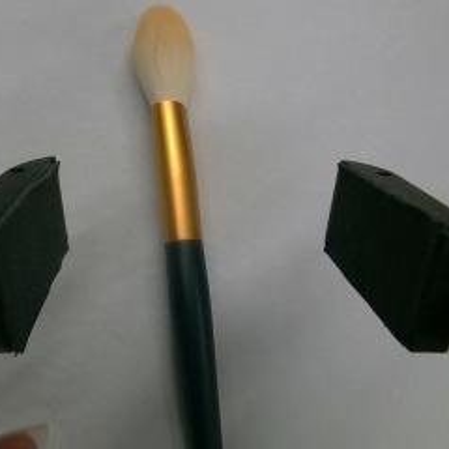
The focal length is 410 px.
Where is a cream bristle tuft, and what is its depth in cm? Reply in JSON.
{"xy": [163, 51], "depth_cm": 13.3}
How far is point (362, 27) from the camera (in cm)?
16.6
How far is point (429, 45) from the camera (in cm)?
17.0
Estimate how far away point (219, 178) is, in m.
0.146
